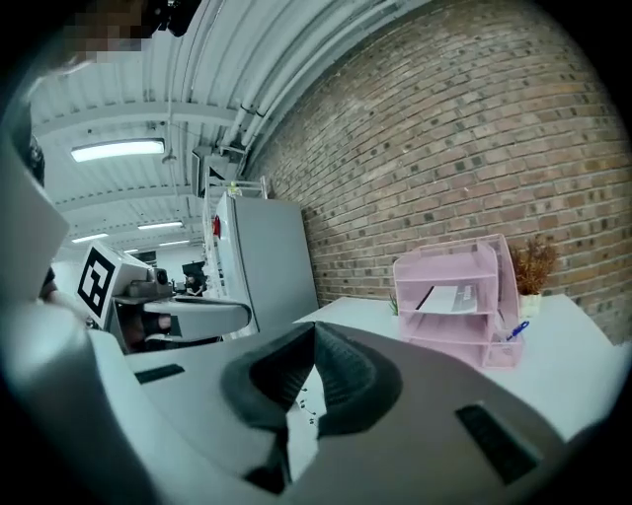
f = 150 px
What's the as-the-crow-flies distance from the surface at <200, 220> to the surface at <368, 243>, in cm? About 431.0 centimetres
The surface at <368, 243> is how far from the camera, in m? About 0.798 metres
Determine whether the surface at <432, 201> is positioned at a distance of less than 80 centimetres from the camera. Yes
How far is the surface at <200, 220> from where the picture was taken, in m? About 3.390 metres
